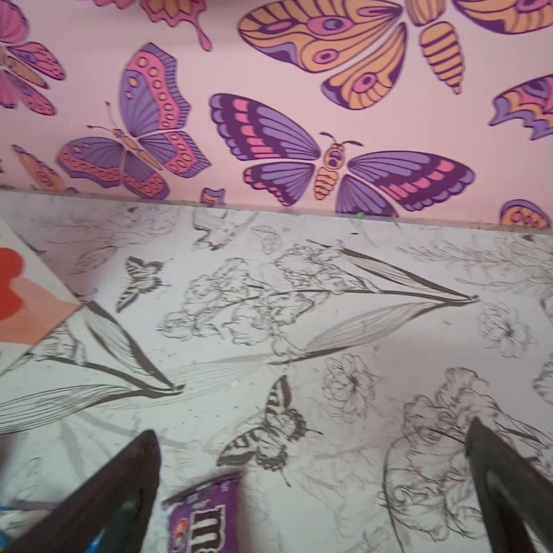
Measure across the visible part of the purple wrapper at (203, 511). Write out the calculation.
Real span ~ 5.8 cm
Endpoints: (166, 511), (240, 511)
Span in pixels = 240 - 166 = 74 px
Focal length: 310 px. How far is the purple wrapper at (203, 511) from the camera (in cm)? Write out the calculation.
Distance = focal length * real span / span in pixels = 310 * 5.8 / 74 = 24.3 cm
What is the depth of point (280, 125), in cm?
44.1
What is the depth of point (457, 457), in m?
0.259
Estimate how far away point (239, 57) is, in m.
0.395
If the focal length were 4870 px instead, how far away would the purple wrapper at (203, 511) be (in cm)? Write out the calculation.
Distance = focal length * real span / span in pixels = 4870 * 5.8 / 74 = 381.7 cm
